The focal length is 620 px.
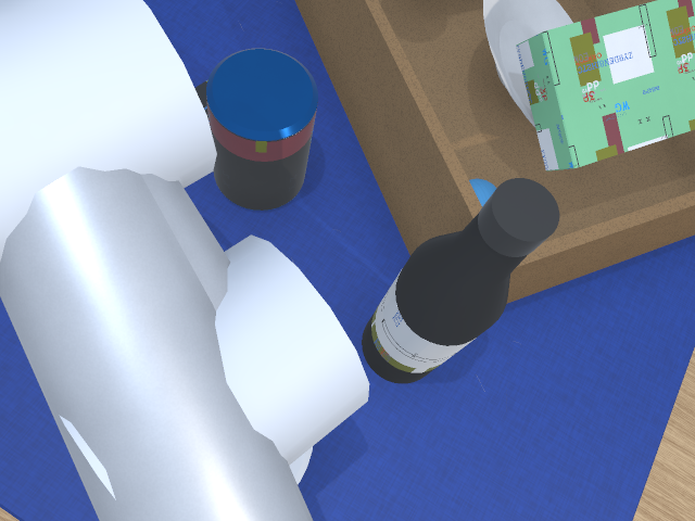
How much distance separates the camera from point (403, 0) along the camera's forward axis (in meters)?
0.600

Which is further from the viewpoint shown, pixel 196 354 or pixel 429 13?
pixel 429 13

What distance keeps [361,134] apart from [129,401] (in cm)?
36.9

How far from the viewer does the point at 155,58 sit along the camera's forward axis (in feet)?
0.674

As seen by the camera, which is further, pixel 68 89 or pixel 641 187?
pixel 641 187

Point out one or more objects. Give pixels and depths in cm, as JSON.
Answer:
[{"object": "bottle", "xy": [457, 283], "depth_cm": 30.8}, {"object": "can", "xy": [261, 126], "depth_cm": 39.8}]

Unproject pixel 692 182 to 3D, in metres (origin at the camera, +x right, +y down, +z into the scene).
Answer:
(0.317, -0.071, 0.570)

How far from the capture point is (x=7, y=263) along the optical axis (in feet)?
0.660

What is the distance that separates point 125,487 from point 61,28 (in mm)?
148

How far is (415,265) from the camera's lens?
0.336 metres

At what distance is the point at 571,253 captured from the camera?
1.327 feet

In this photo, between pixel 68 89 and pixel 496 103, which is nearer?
pixel 68 89

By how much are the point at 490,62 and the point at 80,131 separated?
1.545ft

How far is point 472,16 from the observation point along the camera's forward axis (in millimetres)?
606

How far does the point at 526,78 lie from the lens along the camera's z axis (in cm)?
45.4

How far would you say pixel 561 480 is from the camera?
1.485 feet

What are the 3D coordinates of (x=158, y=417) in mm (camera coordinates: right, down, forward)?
(-61, 50, 199)

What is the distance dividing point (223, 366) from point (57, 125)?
9.5cm
